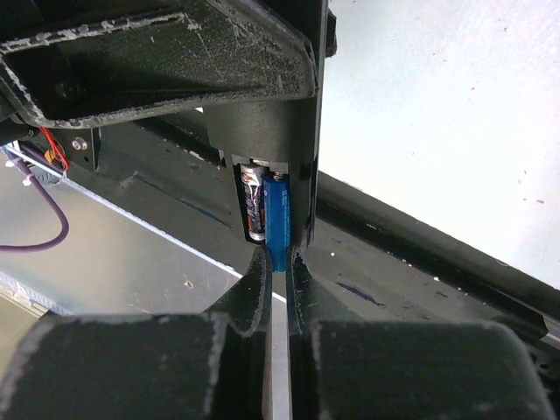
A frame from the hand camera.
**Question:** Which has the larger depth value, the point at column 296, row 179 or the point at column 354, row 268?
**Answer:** point at column 354, row 268

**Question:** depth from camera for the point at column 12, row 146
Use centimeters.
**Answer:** 40.5

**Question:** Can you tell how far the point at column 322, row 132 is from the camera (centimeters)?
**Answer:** 25.5

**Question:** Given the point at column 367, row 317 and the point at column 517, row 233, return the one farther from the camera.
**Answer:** point at column 367, row 317

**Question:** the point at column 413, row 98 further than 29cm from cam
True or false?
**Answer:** false

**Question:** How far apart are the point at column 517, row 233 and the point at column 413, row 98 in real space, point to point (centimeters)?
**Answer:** 12.8

